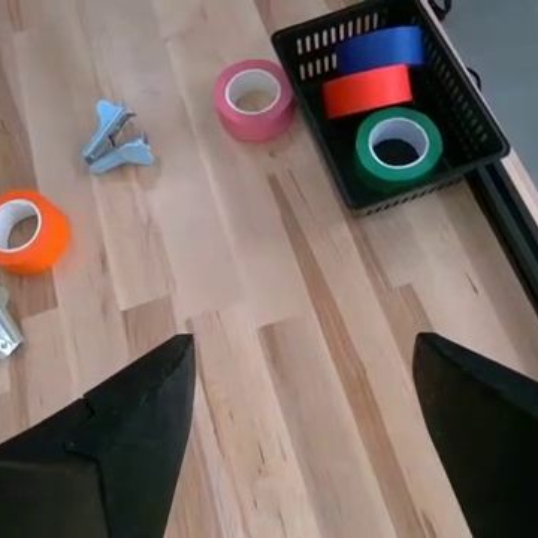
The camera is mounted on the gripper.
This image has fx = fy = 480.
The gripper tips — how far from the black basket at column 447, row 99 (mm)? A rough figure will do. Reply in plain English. roughly 303 mm
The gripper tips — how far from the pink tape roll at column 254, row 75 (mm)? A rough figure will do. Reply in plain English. roughly 326 mm
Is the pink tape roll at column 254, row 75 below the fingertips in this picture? No.
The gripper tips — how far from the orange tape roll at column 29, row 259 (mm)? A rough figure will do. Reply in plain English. roughly 303 mm
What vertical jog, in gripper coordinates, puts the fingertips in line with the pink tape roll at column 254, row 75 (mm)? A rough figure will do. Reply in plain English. The gripper should go 65 mm up.
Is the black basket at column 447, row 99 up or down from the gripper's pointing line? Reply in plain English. Move the gripper up.
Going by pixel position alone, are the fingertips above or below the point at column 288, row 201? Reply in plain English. The fingertips appear below the point at column 288, row 201 in the frame.
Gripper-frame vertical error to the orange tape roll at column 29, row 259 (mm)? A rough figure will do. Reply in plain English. Move 61 mm down.
